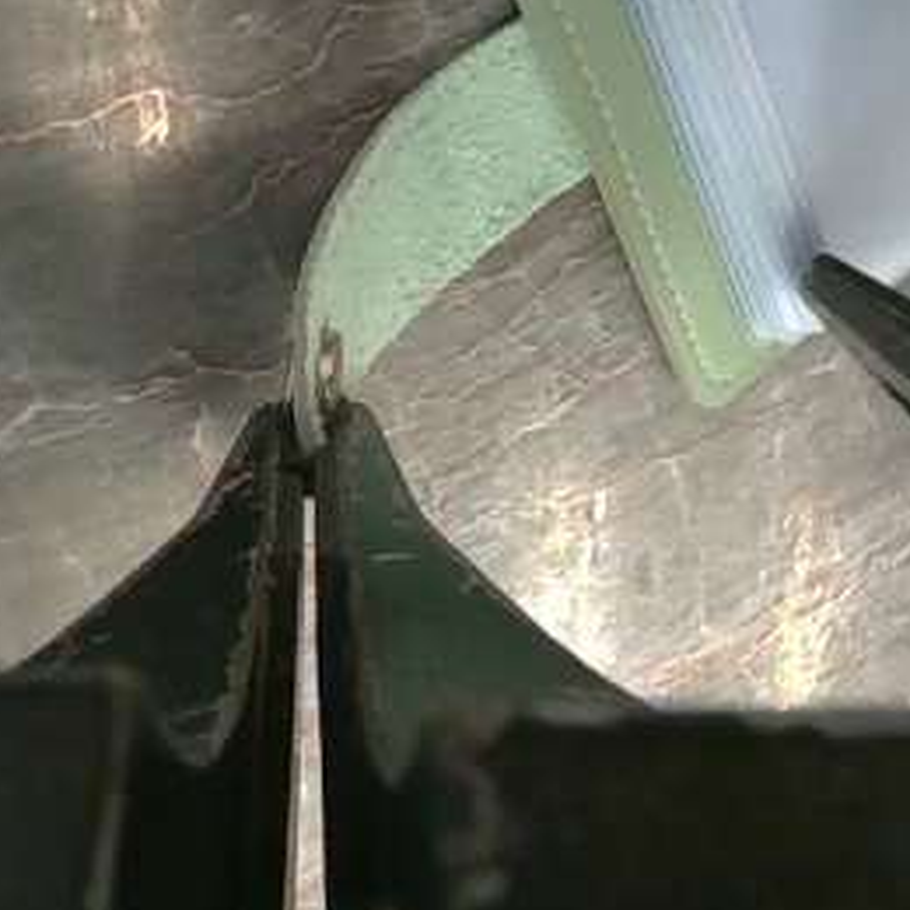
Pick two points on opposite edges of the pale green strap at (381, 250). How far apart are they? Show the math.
Actual span ≈ 4.1 cm
Opposite edges: (291, 342), (548, 84)
Span in pixels = sqrt((548 - 291)^2 + (342 - 84)^2) = 364 px
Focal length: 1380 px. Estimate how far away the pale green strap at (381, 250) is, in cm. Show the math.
Distance = focal length * actual span / span in pixels = 1380 * 4.1 / 364 = 15.5 cm
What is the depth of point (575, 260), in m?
0.17
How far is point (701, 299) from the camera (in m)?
0.17
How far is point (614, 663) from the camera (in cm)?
19.9
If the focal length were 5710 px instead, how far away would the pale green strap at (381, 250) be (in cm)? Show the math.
Distance = focal length * actual span / span in pixels = 5710 * 4.1 / 364 = 64.3 cm
